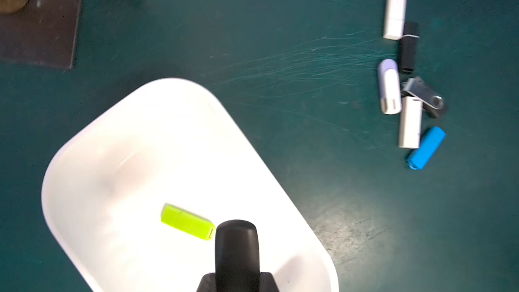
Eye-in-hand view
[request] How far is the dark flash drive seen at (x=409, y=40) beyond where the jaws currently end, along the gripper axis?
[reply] 8.5 inches
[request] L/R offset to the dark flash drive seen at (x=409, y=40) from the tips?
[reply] Right: 7.8 inches
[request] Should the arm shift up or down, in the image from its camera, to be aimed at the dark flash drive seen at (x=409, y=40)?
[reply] Up
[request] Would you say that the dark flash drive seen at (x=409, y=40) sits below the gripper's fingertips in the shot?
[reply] No
